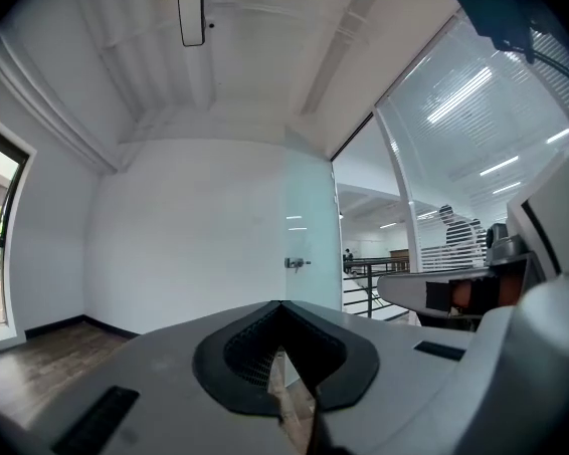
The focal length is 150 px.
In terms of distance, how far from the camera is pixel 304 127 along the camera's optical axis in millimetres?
2202

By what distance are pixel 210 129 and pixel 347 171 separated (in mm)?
2090

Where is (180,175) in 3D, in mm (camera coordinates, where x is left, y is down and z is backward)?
(1226, -620, -1518)

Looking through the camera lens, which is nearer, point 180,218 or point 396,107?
point 396,107

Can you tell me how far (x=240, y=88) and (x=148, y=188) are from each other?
1.94 m

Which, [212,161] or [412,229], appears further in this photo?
[212,161]

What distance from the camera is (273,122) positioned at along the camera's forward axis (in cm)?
207.6

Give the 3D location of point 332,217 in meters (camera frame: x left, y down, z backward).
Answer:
(-0.544, -0.114, -1.687)

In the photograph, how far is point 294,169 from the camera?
1314 millimetres

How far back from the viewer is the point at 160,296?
122.9 cm

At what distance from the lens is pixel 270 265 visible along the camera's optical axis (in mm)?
1580

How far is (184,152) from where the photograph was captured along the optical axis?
1.58 meters

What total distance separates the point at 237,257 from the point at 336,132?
6.361ft

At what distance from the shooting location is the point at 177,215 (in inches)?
56.49

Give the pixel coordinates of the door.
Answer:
(311,241)

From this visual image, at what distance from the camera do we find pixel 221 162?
1.67 meters

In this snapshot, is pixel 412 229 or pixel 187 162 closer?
pixel 412 229

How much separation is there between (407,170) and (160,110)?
3.31m
